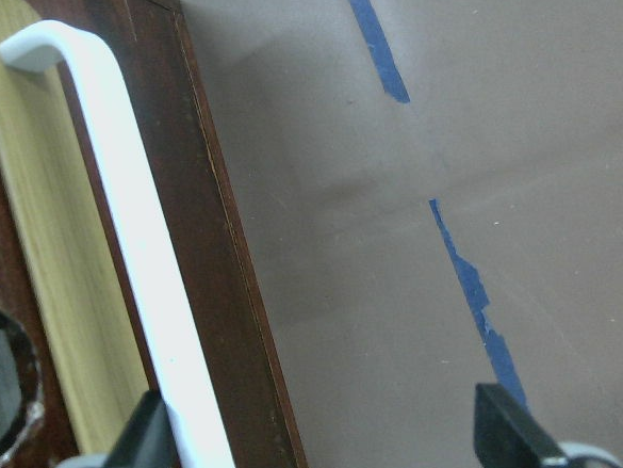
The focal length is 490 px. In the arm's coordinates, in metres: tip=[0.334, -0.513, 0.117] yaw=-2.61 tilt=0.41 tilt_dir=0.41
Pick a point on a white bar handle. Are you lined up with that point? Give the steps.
White bar handle: pixel (46, 43)
Going straight down, the gripper lands at: (394, 317)
Gap right in the image ≈ -0.074 m
Gap up in the image ≈ 0.114 m
Image right, in the arm's axes = (cos(yaw), sin(yaw)) = (cos(-2.61), sin(-2.61)) = (-0.862, -0.507)
Image up, in the arm's axes = (-sin(yaw), cos(yaw)) = (0.507, -0.862)
Move = gap right · image right + gap up · image up = -0.074 · (-0.862, -0.507) + 0.114 · (0.507, -0.862) = (0.122, -0.061) m
New position = tip + move = (0.334, -0.513) + (0.122, -0.061) = (0.456, -0.574) m
Length of the move = √(0.122² + (-0.061)²) = 0.136 m
Lined up (within 0.02 m)? 0.136 ≥ 0.02, so no
